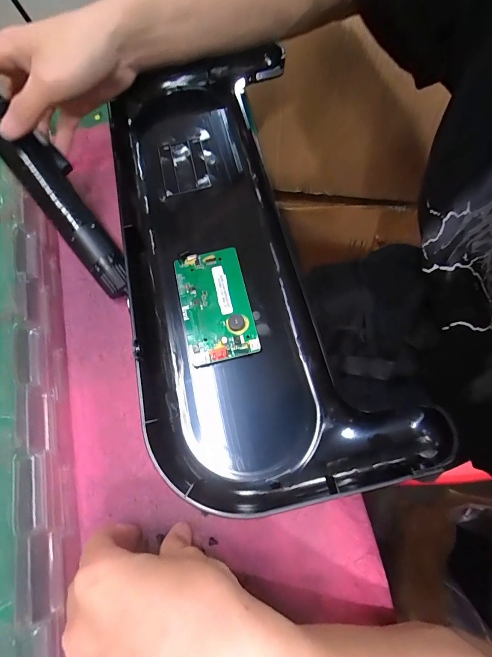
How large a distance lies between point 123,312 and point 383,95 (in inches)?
18.05

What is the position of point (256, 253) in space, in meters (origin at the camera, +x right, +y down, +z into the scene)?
(0.012, -0.092, 0.412)

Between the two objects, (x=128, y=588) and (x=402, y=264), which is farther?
(x=402, y=264)

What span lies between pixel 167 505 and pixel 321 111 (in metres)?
0.546

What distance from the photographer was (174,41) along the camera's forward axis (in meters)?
0.283

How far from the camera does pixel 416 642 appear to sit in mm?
187

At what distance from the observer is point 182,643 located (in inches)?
5.28

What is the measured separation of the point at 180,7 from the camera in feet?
0.875

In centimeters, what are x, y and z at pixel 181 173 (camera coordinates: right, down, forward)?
(-8.1, -19.3, 41.6)

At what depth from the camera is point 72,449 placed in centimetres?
27.3

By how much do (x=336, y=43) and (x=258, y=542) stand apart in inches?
21.56

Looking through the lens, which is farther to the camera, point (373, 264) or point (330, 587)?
point (373, 264)

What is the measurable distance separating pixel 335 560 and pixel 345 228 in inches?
23.01

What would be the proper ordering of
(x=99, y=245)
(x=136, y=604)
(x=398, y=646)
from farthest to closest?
(x=99, y=245)
(x=398, y=646)
(x=136, y=604)

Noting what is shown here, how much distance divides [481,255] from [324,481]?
266mm

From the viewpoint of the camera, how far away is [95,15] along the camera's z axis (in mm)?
245

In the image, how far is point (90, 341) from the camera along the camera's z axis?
30.8 centimetres

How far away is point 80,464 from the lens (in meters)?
0.270

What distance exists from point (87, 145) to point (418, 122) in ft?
1.496

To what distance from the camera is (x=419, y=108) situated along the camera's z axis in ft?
1.555

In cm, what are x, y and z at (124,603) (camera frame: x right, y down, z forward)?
(-5.5, 12.3, 15.1)

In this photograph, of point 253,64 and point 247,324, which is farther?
point 253,64

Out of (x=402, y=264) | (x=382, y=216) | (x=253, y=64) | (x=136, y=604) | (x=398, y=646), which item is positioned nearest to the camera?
(x=136, y=604)
